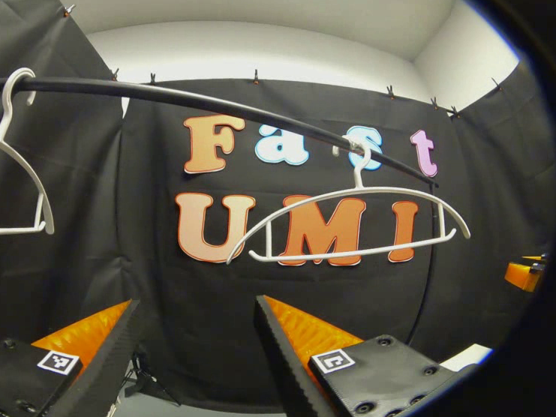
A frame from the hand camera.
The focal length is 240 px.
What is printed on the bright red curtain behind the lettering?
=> The curtain is black, not red.
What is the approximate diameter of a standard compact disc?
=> About 120 millimetres.
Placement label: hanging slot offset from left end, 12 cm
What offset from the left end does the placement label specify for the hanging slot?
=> The label specifies an offset of 12 cm.
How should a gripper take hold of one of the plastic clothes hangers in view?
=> It should grasp the hanger gently near the base of its hook and lift it clear before moving it away.
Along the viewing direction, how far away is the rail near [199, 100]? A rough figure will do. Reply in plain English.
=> The camera is separated from the rail near [199, 100] by 208 millimeters.
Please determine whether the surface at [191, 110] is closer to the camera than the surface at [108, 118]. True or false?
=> false
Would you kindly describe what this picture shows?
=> White hangers hang from a dark bar in front of a black backdrop decorated with colourful cut-out letters, with parts of a gripper with orange fingers visible in the foreground.
